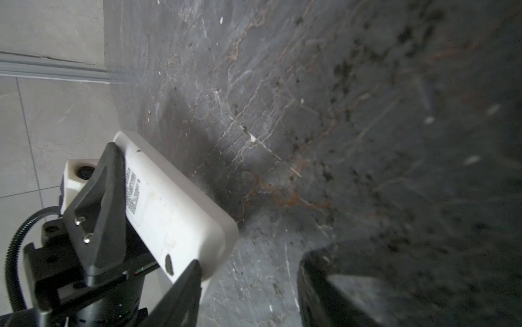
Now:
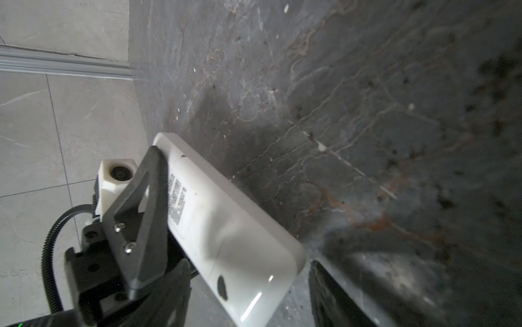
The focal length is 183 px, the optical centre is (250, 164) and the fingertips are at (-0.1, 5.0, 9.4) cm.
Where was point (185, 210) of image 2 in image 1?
[139, 199]
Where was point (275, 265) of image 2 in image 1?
[208, 238]
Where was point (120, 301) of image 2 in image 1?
[78, 289]
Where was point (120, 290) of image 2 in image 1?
[79, 279]
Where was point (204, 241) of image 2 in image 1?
[154, 226]
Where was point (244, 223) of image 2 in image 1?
[186, 205]
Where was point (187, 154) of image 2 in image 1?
[142, 149]
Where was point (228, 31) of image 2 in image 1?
[182, 38]
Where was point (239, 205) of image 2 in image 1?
[183, 190]
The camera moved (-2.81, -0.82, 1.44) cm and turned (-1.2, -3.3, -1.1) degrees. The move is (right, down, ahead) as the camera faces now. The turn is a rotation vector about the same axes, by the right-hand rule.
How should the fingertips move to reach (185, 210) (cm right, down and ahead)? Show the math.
Match in image 1: (139, 199)
Lens distortion: small
With the camera's turn undone = (139, 199) rotated by (1.2, 3.3, 1.1) degrees = (153, 192)
Parallax in x = 153 − 185 = -32 px
Pixels from centre = 153 − 250 = -97 px
Depth = (focal length × move right − pixels from centre × move ahead) ÷ parallax = (183 × (-2.81) − (-97) × 1.44) ÷ (-32) = (-514.23 − (-139.68)) ÷ (-32) = -374.55 ÷ (-32) = 11.7 cm
Right of the camera ≈ -4.1 cm
Down from the camera ≈ 2.8 cm
Offset = (right, down, depth) − fingertips = (-4.1, 2.8, 11.7) − (-0.1, 5.0, 9.4) = (-4.0, -2.2, 2.3) cm
Would closing now pinch that exact spot? no
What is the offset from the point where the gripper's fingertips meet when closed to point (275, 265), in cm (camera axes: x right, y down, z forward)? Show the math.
Match in image 1: (208, 238)
Lens distortion: small
With the camera's turn undone = (208, 238) rotated by (1.2, 3.3, 1.1) degrees = (218, 232)
Parallax in x = 218 − 275 = -57 px
Pixels from centre = 218 − 250 = -32 px
Depth = (focal length × move right − pixels from centre × move ahead) ÷ parallax = (183 × (-2.81) − (-32) × 1.44) ÷ (-57) = (-514.23 − (-46.08)) ÷ (-57) = -468.15 ÷ (-57) = 8.2 cm
Right of the camera ≈ 1.1 cm
Down from the camera ≈ 4.2 cm
Offset = (right, down, depth) − fingertips = (1.1, 4.2, 8.2) − (-0.1, 5.0, 9.4) = (1.2, -0.8, -1.2) cm
Would closing now pinch that exact spot? maybe
